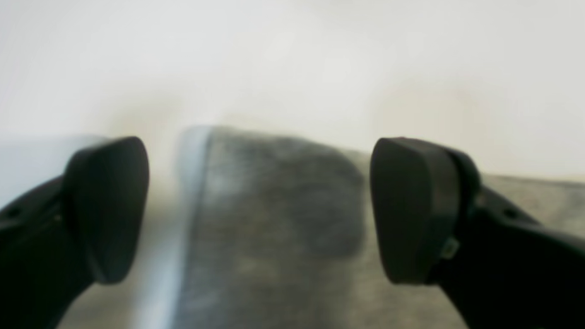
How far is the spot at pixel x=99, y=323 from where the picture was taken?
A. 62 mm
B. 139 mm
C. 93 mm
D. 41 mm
C
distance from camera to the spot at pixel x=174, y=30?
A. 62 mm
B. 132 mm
B
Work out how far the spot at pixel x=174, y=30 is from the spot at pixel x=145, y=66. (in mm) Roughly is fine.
20 mm.
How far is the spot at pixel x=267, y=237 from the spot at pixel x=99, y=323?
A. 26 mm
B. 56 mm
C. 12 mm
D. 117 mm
B
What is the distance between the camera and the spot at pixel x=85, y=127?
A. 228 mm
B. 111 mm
B
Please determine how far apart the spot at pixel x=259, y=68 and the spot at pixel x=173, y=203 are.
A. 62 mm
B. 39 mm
A
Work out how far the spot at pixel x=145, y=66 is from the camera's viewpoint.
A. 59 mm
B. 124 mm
B
